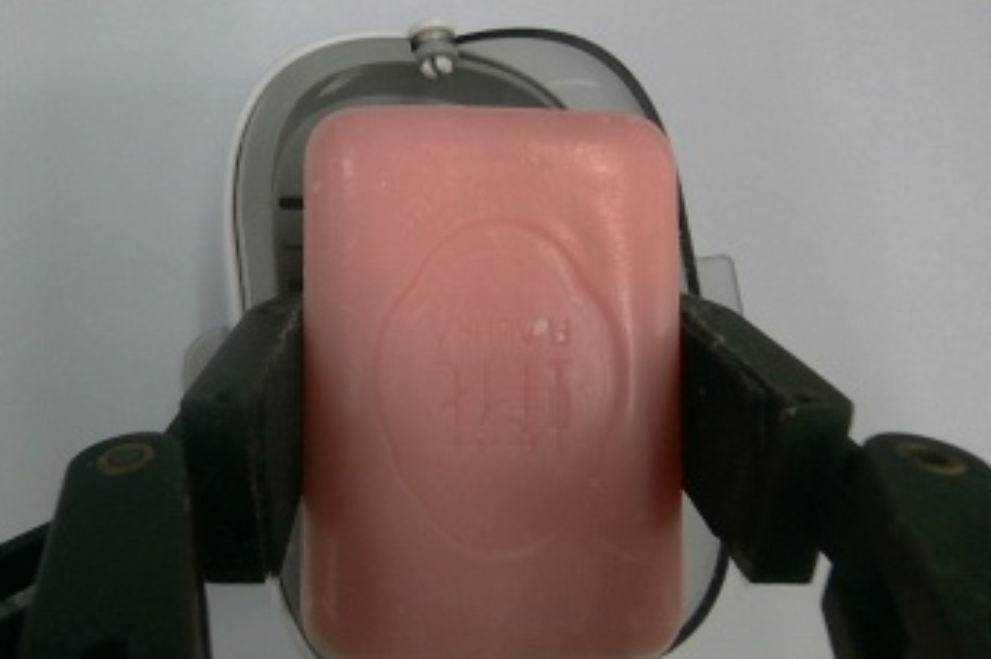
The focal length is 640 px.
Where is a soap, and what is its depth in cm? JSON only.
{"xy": [491, 500], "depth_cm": 8.0}
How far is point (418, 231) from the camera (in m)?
0.082
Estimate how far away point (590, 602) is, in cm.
8.1
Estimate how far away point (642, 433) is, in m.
0.082
